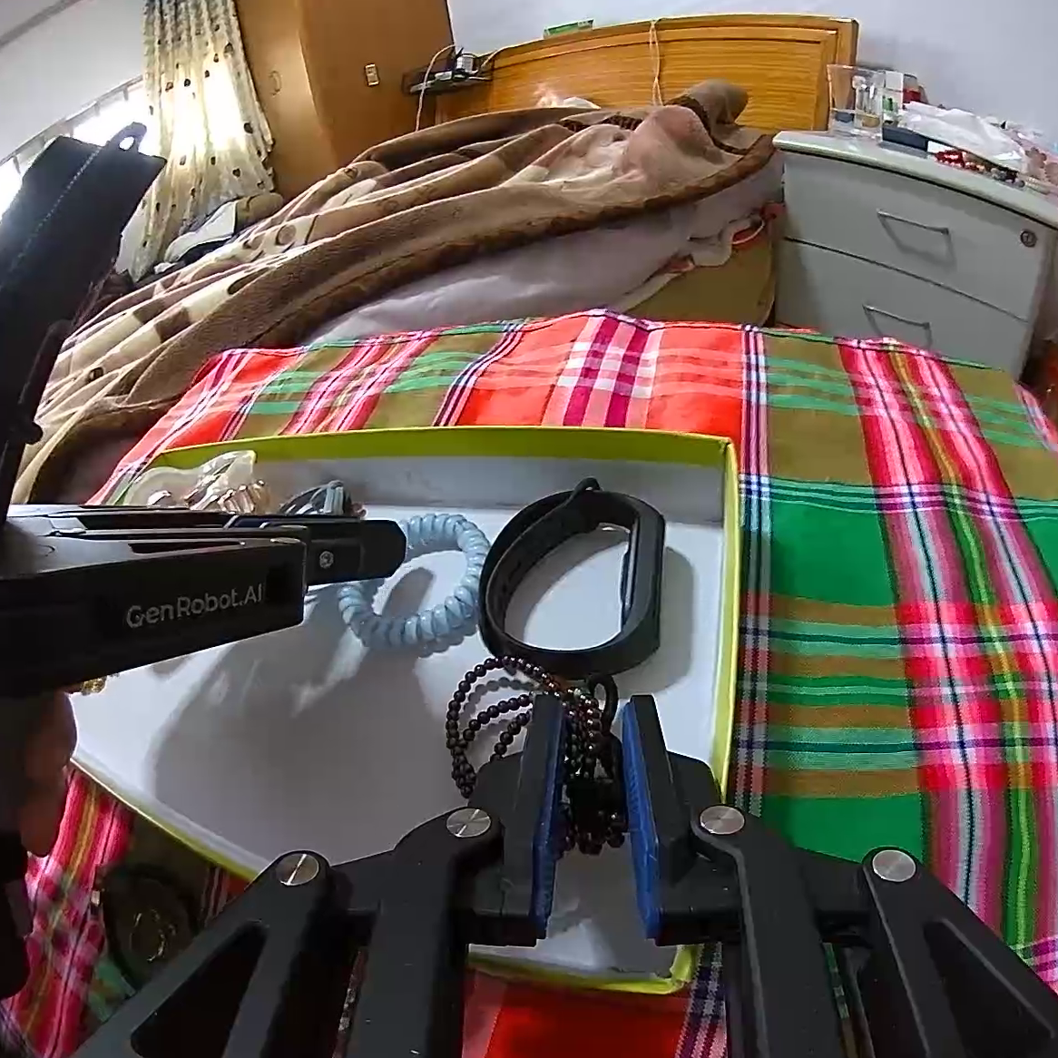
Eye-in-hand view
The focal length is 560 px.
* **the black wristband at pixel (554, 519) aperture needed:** 52 mm
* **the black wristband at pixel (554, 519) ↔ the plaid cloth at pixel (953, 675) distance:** 133 mm
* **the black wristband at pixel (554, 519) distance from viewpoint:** 176 mm
